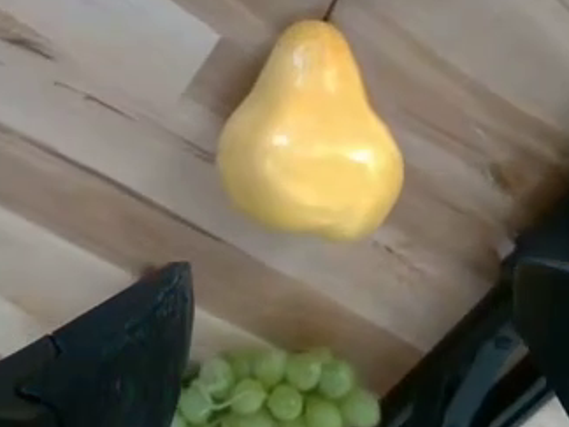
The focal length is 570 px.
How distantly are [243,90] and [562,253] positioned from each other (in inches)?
7.12

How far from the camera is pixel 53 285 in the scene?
0.307 meters

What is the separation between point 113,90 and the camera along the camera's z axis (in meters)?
0.258

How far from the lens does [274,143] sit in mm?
214

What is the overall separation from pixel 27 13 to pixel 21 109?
44mm

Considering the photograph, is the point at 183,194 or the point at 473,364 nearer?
the point at 183,194

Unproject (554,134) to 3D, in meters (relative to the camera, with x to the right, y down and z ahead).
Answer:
(0.138, -0.041, 0.284)

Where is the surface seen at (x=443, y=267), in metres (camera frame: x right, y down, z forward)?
(0.090, 0.030, 0.320)

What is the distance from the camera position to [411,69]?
0.263 m

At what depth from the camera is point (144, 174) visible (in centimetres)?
28.0

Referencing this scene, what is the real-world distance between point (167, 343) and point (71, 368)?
2.7 centimetres

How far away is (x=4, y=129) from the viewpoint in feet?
0.865

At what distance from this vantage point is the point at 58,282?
1.005 feet

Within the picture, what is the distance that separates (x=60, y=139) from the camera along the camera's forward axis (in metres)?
0.268

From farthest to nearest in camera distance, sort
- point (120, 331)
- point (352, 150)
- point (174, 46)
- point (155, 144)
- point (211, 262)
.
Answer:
point (211, 262), point (155, 144), point (174, 46), point (352, 150), point (120, 331)

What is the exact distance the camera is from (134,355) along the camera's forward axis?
8.1cm

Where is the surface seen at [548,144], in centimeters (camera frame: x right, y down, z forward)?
(13.7, -3.5, 28.7)

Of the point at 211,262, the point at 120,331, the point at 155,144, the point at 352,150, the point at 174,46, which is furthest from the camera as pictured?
the point at 211,262

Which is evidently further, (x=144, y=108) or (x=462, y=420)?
(x=462, y=420)

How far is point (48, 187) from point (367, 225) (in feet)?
0.519

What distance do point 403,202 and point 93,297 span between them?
0.570 feet

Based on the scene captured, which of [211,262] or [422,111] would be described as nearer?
[422,111]

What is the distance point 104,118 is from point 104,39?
1.45 inches
